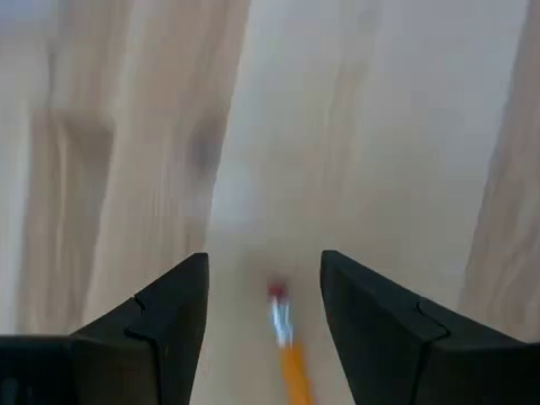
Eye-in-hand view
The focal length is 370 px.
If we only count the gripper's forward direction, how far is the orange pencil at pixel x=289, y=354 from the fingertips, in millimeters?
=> 7 millimeters
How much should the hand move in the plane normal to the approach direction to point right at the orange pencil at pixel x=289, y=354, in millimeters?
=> right by 10 millimeters; down by 38 millimeters
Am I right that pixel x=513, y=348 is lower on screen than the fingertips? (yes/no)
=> yes
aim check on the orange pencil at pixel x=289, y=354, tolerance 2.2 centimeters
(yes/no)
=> no
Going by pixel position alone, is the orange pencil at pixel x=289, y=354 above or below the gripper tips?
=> below
